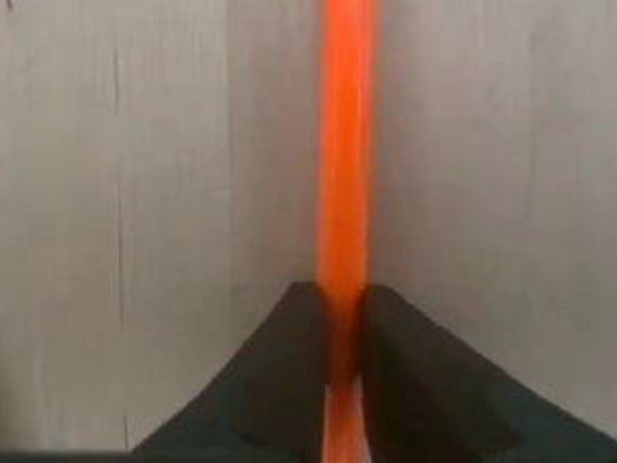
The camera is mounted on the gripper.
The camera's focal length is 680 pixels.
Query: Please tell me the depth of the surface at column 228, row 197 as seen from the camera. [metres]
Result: 0.10 m.
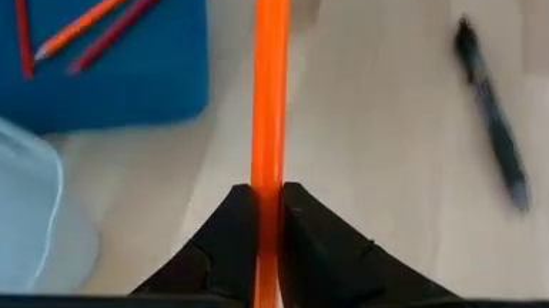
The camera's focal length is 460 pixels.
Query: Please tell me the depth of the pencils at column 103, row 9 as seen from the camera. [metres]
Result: 0.34 m.
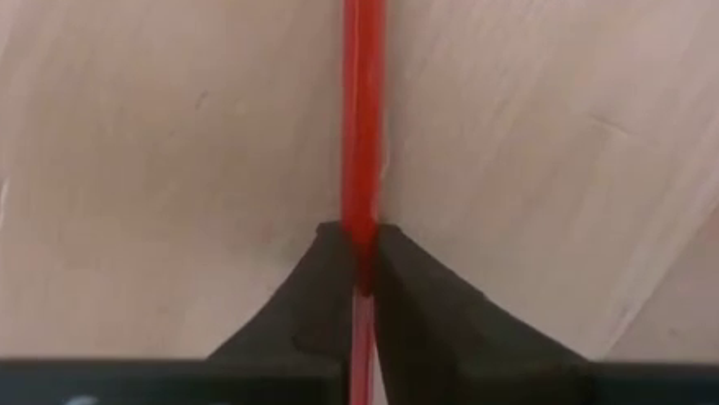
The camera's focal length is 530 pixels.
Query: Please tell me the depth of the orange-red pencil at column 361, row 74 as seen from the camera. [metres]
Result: 0.09 m.
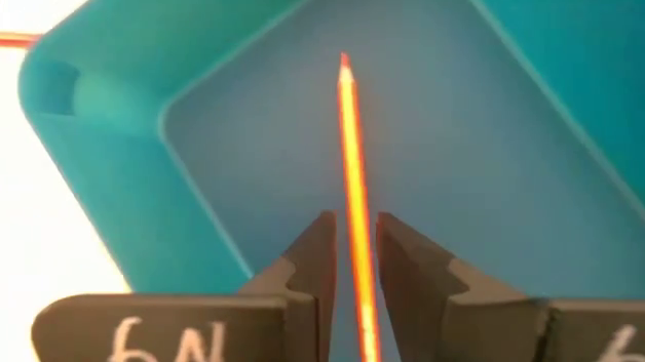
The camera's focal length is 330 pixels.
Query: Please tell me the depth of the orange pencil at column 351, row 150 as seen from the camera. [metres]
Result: 0.16 m.
